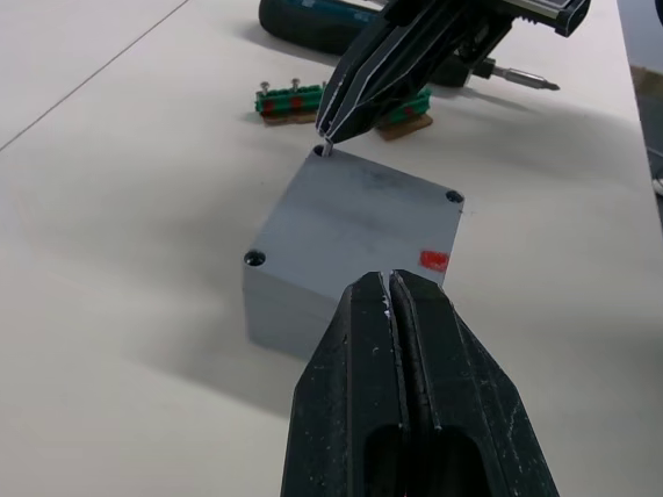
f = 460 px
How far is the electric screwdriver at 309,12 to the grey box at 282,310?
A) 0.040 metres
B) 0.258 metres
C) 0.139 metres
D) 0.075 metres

B

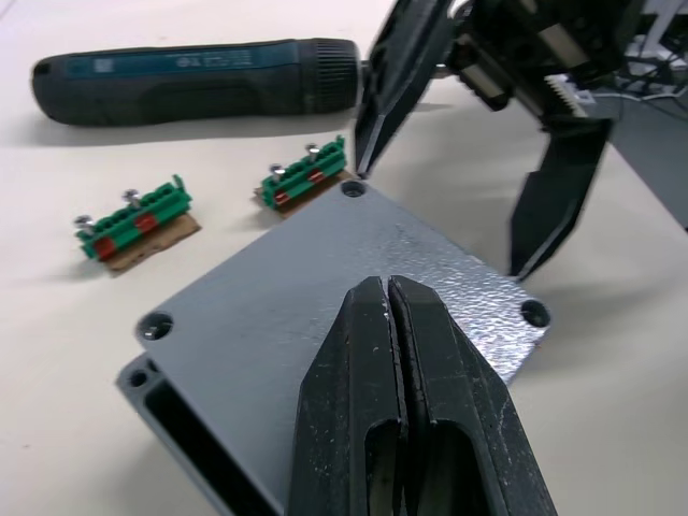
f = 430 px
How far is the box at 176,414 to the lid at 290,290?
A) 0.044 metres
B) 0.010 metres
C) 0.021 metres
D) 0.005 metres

A

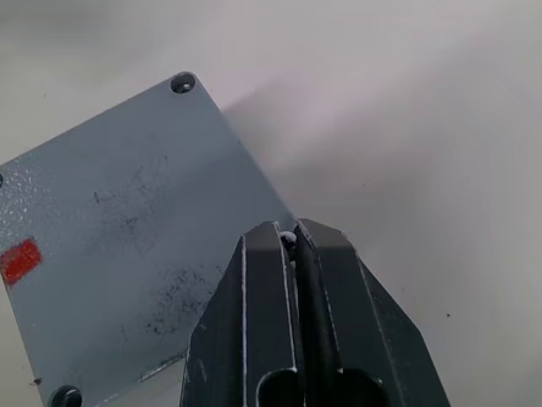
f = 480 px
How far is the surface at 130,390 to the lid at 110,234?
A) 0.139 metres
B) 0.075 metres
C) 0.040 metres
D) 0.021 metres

C

